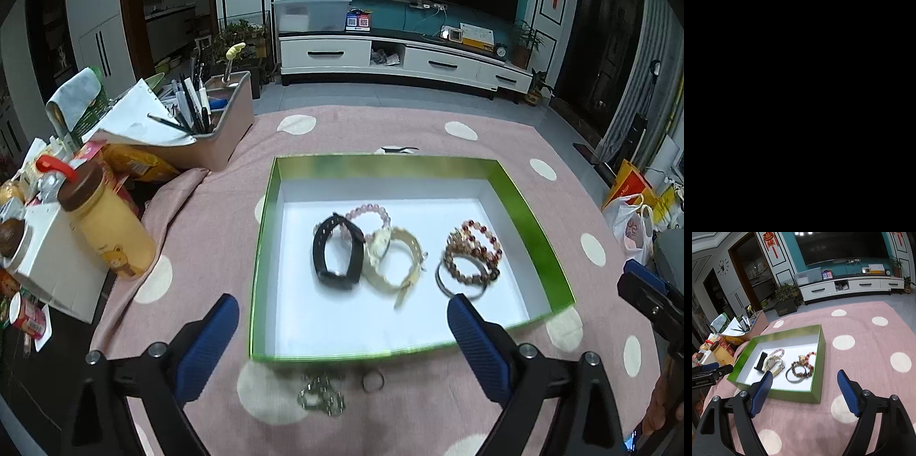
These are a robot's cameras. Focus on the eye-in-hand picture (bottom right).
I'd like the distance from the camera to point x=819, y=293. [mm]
About 1685 mm.
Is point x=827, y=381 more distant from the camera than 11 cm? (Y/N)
Y.
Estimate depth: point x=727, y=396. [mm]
Approximately 295 mm.
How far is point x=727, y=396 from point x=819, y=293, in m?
About 1.850 m apart.
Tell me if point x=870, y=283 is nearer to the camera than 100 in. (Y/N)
Y.
